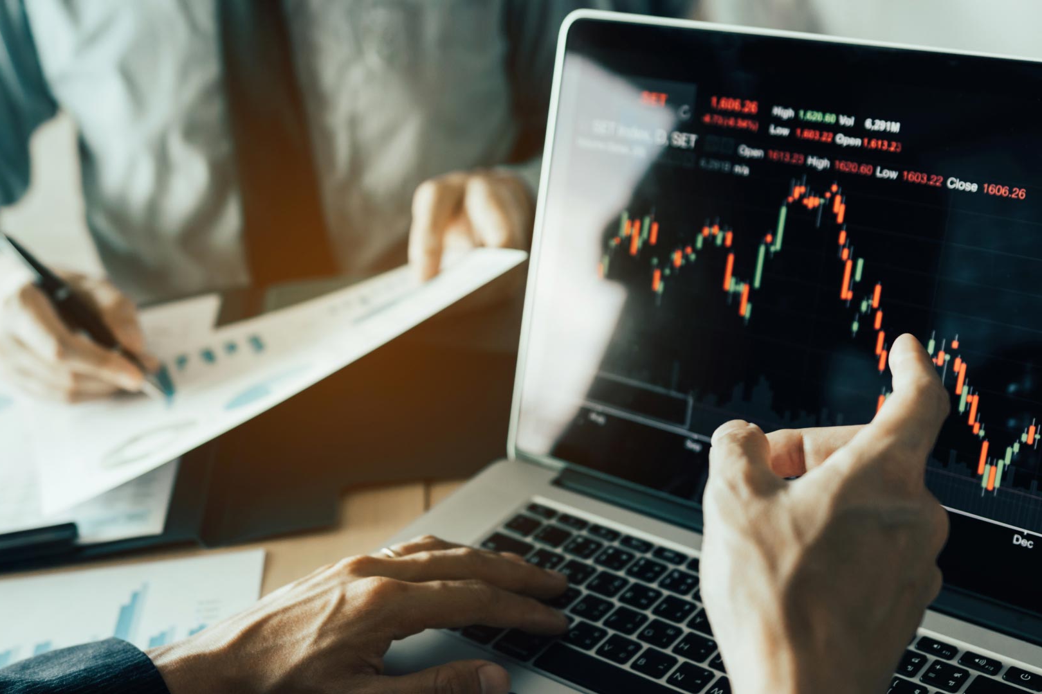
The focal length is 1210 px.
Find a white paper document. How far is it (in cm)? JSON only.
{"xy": [238, 376], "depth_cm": 65.5}
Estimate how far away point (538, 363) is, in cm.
58.0
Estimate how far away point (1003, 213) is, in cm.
47.4
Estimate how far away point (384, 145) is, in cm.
91.3
